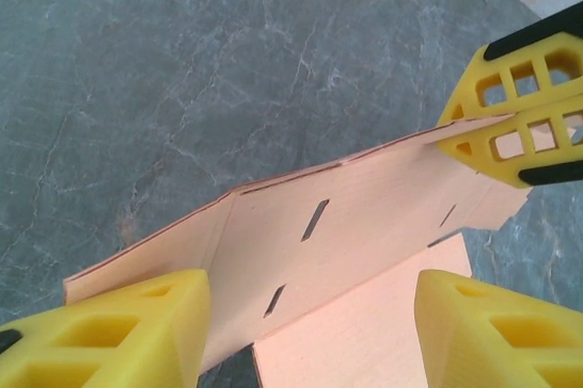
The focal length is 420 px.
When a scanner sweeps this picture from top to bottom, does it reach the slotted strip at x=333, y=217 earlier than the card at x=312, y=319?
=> yes
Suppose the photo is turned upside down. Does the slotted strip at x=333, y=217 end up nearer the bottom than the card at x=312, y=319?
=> yes
